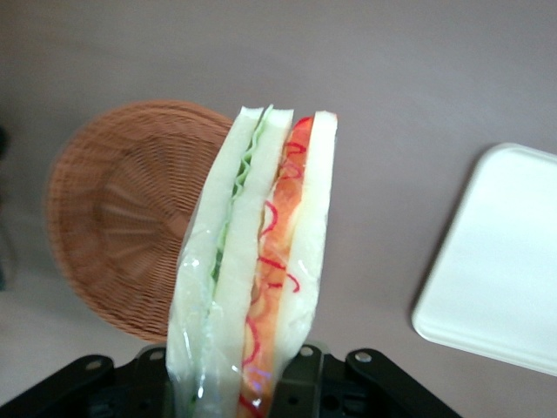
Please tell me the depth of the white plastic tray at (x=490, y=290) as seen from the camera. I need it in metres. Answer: 0.433 meters
